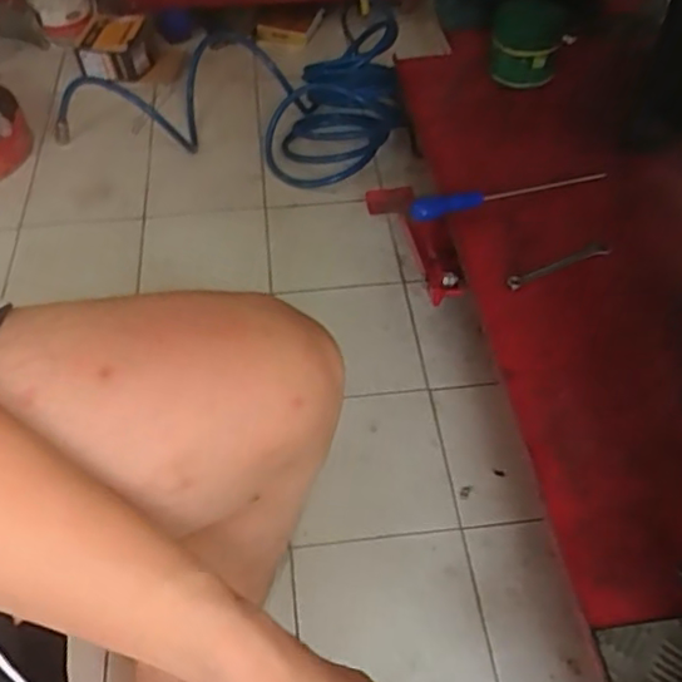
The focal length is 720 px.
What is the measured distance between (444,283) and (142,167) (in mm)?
654

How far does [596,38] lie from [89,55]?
89.0 centimetres

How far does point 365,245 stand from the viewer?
43.74 inches

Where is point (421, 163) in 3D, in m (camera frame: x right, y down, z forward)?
(0.135, -0.297, 1.203)

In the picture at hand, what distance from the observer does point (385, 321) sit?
1.006 meters

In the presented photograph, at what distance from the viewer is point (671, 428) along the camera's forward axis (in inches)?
27.37

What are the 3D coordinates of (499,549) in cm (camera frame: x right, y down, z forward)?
(17.8, 23.4, 80.8)

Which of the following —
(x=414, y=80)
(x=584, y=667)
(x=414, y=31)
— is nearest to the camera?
(x=584, y=667)

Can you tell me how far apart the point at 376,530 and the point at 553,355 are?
280 millimetres

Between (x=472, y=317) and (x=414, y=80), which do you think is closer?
(x=472, y=317)

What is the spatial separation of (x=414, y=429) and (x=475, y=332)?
164 millimetres

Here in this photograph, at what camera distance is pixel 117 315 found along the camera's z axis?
35.5 cm

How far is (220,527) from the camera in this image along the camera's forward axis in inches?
15.57

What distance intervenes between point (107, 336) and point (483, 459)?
62.0 cm

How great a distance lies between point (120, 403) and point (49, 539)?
7.1 centimetres

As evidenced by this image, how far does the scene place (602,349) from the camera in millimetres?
762

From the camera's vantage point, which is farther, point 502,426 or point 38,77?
point 38,77

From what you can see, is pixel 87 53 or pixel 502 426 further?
pixel 87 53

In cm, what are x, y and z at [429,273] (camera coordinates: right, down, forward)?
(10.7, -8.1, 87.1)

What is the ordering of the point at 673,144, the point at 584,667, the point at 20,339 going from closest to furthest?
the point at 20,339
the point at 584,667
the point at 673,144

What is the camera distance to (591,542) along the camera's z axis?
625mm

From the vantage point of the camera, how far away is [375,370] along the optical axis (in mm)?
950

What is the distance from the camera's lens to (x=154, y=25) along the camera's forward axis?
1.426 metres
